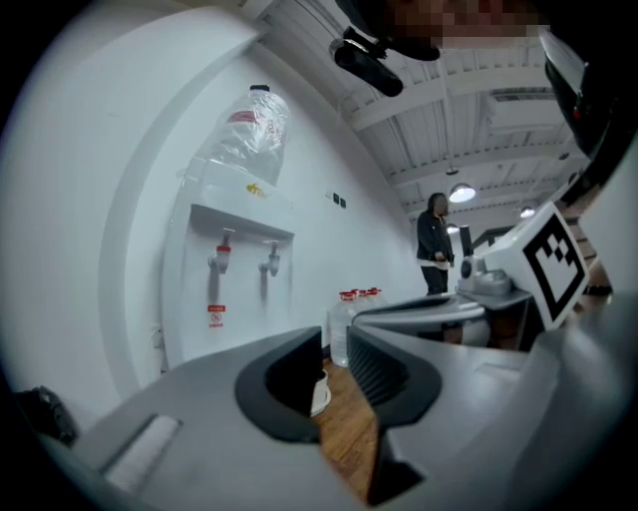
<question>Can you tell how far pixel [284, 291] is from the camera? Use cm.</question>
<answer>~36.1 centimetres.</answer>
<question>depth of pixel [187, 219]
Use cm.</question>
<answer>~19.5 centimetres.</answer>
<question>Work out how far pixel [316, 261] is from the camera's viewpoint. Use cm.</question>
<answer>~105.2 centimetres.</answer>
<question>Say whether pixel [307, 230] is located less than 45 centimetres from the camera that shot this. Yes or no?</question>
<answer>No.</answer>
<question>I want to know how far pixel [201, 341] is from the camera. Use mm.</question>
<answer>~203 millimetres.</answer>
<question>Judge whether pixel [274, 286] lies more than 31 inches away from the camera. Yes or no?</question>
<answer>No.</answer>
